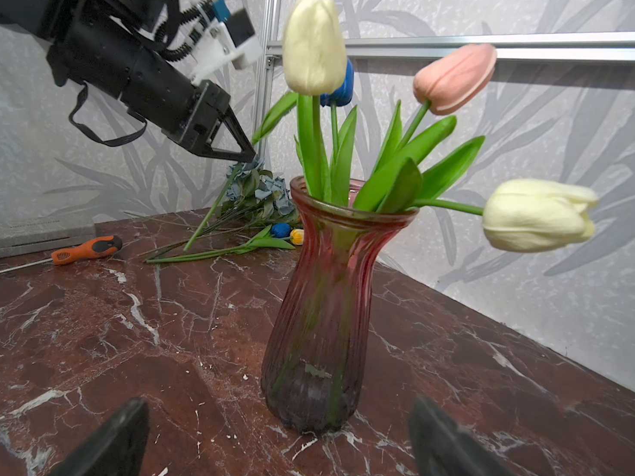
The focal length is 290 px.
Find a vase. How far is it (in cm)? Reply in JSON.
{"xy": [316, 349], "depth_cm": 24.6}
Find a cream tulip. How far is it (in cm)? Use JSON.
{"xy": [534, 217], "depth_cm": 14.0}
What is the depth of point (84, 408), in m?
0.28
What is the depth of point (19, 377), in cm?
29.4
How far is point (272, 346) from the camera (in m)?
0.28
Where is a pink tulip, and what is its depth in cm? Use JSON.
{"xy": [451, 79], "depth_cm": 18.1}
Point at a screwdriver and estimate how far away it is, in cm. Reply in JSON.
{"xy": [100, 246], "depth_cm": 49.3}
